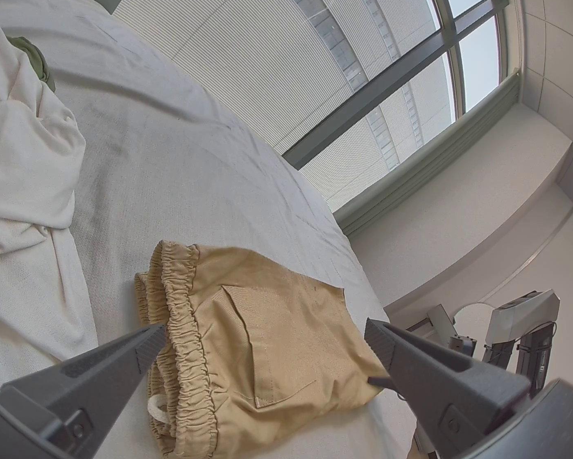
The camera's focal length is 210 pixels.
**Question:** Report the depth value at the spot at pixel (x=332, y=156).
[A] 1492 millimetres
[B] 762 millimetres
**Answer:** A

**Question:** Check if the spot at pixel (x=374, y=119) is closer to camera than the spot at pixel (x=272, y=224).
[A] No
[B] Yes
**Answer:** A

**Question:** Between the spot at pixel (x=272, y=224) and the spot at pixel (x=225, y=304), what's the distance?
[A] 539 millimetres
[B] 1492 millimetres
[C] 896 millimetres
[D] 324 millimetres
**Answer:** D

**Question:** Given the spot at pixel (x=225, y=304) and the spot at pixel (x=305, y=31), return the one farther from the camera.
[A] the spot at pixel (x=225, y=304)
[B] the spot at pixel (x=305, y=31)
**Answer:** B

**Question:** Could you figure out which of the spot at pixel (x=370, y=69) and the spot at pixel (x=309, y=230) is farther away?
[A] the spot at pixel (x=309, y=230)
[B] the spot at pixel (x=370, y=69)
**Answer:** B

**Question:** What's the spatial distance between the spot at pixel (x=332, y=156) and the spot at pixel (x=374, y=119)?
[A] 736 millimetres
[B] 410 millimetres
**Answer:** B

